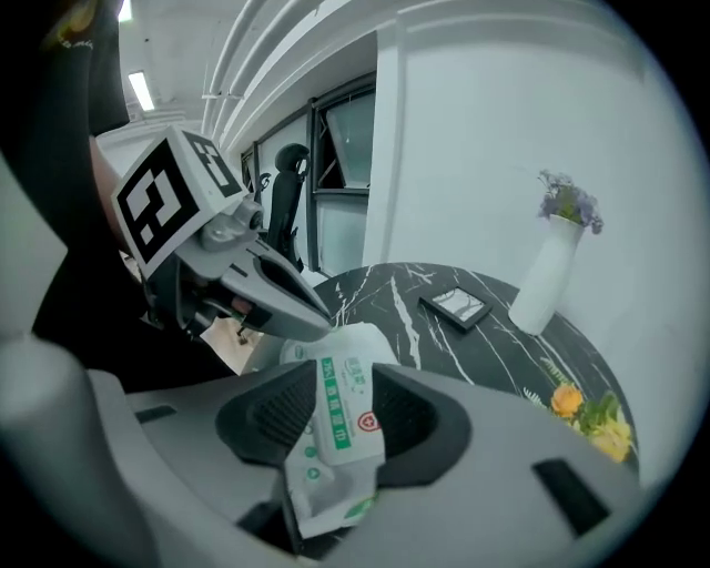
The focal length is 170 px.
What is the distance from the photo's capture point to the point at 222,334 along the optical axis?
1241mm

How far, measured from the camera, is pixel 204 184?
6.4 cm

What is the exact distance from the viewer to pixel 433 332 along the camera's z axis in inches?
10.27

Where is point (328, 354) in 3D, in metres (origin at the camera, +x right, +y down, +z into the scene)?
(-0.020, 0.074, 0.162)

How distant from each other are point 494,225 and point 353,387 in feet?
2.070

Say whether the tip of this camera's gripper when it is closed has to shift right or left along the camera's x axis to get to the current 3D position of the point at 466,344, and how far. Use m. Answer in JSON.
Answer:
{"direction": "right", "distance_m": 0.203}

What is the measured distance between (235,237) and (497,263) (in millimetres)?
688

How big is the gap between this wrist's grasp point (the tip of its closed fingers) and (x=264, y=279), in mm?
82

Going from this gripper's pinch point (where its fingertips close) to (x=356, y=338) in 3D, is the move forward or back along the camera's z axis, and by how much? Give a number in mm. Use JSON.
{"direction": "forward", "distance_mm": 76}

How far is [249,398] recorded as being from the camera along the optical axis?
1.94 inches

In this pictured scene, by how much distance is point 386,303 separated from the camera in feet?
1.078

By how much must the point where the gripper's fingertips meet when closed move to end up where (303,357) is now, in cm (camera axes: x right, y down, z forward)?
(-3.9, 2.4, 5.2)

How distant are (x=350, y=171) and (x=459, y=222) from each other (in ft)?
4.024

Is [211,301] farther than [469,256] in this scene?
No

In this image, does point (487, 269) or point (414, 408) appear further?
point (487, 269)

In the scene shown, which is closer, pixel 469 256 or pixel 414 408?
pixel 414 408

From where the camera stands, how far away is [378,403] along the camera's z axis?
0.292 feet

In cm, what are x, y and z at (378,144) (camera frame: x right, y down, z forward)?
(12.9, -58.1, 58.2)

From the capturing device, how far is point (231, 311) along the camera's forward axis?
0.108 metres

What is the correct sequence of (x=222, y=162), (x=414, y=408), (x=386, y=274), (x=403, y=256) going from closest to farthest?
(x=414, y=408) → (x=222, y=162) → (x=386, y=274) → (x=403, y=256)

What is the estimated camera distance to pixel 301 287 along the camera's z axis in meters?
0.159

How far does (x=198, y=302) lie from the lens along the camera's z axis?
10.1 centimetres

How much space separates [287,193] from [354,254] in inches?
29.88

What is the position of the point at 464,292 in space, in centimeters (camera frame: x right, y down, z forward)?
(28.4, 2.5, 36.0)

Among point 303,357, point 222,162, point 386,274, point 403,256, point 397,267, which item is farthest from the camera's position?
point 403,256

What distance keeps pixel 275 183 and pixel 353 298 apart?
2.144ft

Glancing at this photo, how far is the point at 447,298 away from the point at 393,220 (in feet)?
1.618
